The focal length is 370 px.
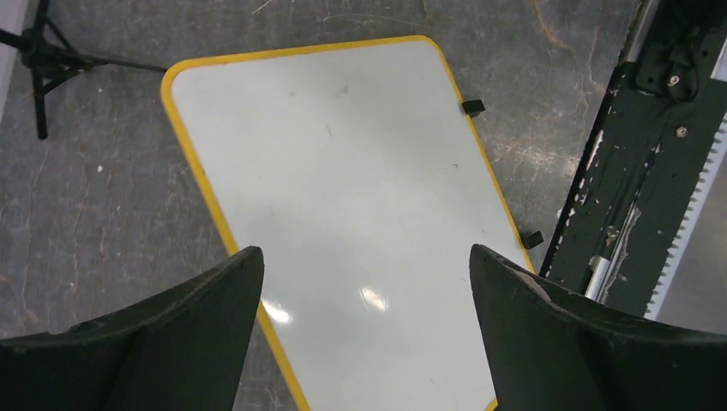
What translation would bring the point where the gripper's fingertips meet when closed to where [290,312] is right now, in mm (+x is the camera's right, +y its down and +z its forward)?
(-50, 51, 96)

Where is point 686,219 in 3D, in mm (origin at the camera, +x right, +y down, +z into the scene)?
(344, 14, 399)

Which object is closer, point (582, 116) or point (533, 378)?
point (533, 378)

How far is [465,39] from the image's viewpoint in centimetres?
41.3

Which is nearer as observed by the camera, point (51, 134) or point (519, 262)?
point (519, 262)

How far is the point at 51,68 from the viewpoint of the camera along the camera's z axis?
401 millimetres

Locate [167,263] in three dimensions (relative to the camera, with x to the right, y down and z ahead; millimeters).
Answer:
(-254, 71, 464)

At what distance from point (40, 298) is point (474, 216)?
0.56m

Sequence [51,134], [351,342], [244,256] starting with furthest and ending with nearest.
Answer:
[51,134] > [351,342] > [244,256]

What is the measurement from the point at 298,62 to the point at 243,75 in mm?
49

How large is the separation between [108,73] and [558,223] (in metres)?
0.57

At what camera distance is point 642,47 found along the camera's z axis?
0.40m

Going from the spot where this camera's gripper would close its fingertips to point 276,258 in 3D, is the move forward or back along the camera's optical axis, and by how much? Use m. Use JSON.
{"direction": "forward", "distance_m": 0.099}

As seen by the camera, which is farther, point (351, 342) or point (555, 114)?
point (555, 114)

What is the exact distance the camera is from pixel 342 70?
1.030ft

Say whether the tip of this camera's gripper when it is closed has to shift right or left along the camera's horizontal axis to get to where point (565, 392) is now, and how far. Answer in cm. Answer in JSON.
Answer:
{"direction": "right", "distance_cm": 4.2}

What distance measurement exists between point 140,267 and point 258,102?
331 millimetres

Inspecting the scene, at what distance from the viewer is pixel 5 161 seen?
0.48 m

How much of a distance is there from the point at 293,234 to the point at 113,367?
19.6cm

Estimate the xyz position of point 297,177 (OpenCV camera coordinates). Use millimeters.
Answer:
(-52, -21, 270)

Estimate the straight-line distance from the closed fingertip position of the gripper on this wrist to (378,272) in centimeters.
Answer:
14.5

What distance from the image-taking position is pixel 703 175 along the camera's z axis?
395 millimetres

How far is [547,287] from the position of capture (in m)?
0.10

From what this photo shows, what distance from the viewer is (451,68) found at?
416mm

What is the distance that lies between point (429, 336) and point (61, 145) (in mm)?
509

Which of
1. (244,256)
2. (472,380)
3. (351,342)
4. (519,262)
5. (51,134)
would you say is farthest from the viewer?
(51,134)

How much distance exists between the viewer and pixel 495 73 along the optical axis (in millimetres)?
412
